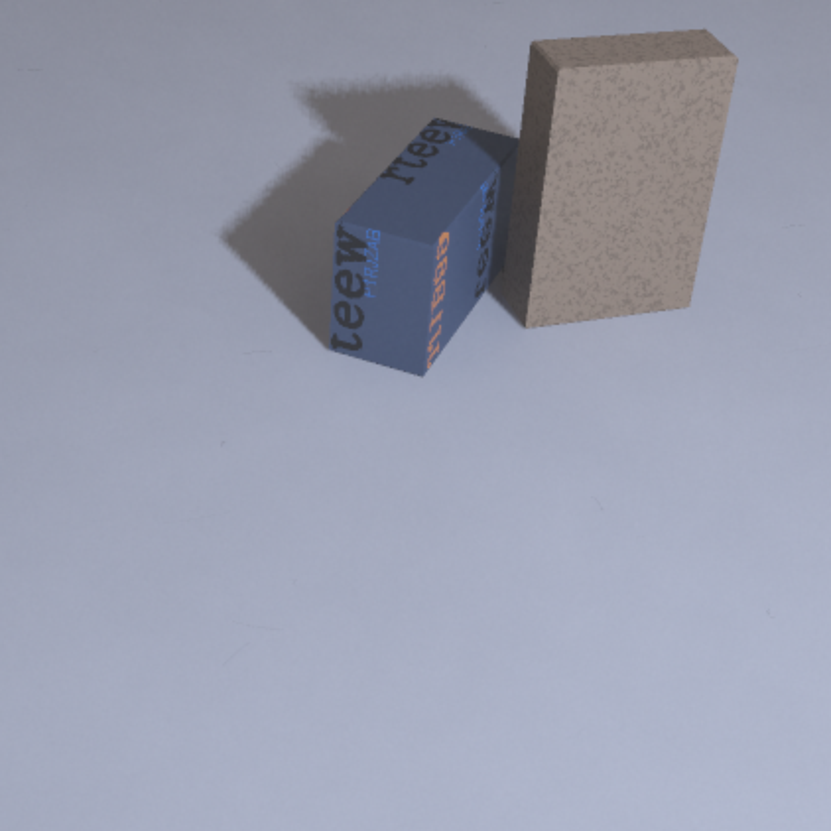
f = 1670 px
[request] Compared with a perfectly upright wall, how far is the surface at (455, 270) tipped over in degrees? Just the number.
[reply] 0
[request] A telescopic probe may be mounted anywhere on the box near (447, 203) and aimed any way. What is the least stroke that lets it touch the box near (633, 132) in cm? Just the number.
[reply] 0.5
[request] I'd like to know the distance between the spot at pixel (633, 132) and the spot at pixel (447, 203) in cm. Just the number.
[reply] 5.6
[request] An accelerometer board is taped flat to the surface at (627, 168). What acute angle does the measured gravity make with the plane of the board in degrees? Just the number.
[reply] 0
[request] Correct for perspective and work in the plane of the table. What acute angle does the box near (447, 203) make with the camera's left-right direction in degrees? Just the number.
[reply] 68
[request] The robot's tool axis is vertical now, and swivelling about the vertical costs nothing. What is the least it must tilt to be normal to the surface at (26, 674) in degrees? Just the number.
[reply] 0
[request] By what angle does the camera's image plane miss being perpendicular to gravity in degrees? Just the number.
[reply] 54
